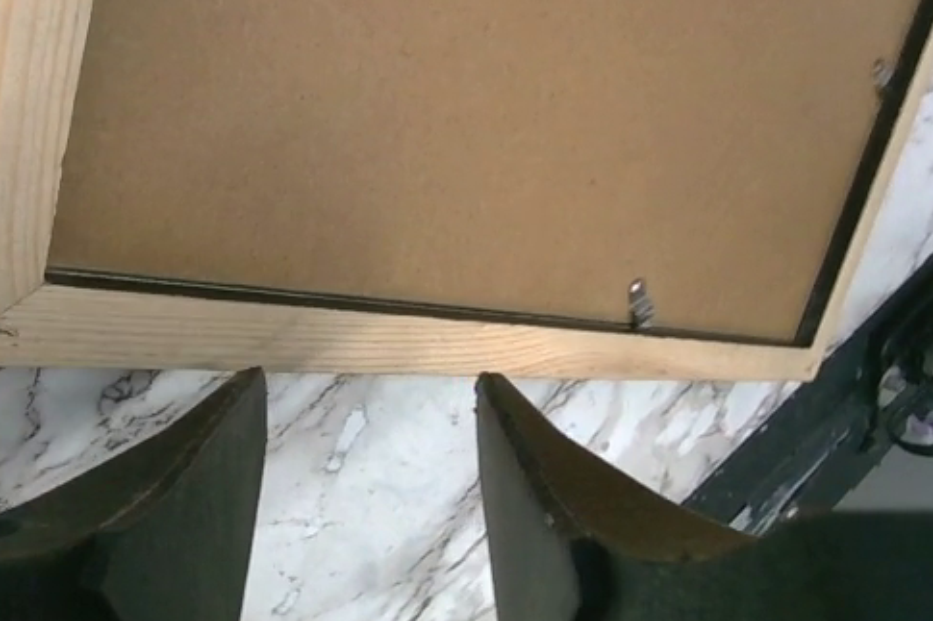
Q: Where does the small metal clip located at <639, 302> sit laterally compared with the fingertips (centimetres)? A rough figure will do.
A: Right by 9 cm.
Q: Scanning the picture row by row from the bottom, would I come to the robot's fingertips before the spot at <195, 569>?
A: No.
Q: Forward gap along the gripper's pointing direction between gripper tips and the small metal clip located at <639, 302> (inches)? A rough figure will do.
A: 3 in.
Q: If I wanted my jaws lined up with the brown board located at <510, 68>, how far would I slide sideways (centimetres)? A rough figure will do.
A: Right by 3 cm.
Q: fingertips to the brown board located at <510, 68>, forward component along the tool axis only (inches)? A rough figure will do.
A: 3 in.
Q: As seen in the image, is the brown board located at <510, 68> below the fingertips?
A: No.
